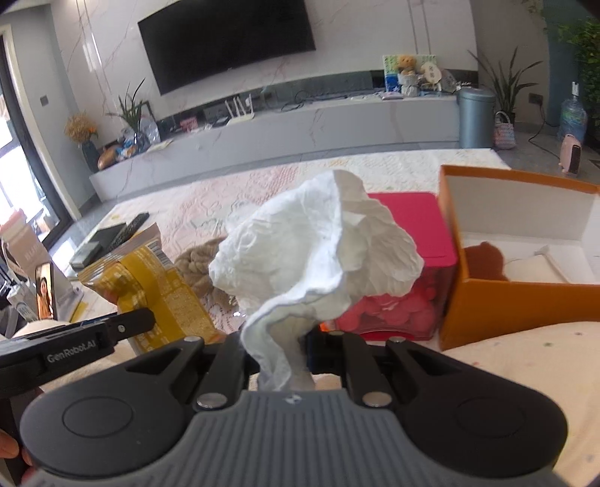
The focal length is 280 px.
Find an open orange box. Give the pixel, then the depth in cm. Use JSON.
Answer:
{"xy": [525, 262], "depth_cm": 31.4}

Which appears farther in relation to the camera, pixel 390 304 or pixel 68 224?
pixel 68 224

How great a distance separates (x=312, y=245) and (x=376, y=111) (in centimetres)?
187.5

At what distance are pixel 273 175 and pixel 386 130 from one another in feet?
4.475

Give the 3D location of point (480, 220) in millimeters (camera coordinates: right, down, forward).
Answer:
(282, -55, 367)

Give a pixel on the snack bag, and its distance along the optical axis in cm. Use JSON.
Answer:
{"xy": [157, 284], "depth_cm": 21.5}

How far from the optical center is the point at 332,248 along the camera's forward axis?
0.089m

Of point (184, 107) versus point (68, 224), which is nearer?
point (184, 107)

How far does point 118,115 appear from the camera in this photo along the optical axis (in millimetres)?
1907

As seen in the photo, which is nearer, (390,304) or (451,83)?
(390,304)

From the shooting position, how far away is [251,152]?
1.944m

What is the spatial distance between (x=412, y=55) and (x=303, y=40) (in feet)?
2.537

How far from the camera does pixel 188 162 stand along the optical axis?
2044mm

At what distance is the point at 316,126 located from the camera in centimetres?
176.5

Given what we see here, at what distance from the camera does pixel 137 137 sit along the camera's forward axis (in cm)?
197.6

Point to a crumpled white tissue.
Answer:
(319, 247)

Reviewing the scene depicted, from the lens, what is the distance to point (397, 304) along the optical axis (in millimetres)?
261

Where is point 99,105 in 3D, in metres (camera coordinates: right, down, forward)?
(-1.873, -1.421, 1.894)

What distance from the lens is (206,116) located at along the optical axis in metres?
2.009

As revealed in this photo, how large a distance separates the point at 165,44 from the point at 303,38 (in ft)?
3.370
